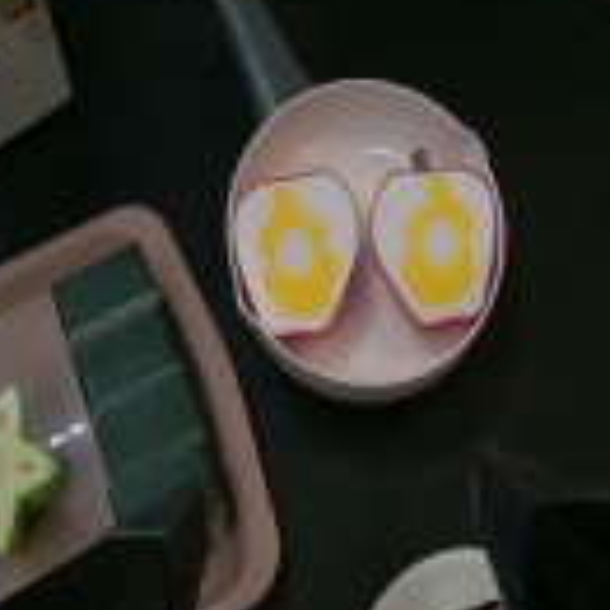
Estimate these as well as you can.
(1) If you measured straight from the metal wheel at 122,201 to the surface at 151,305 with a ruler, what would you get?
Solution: No metal wheel in view, so I can't say.
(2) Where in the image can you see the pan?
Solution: 365,239
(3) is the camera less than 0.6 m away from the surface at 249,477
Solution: yes
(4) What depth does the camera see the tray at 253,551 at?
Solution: about 0.305 m
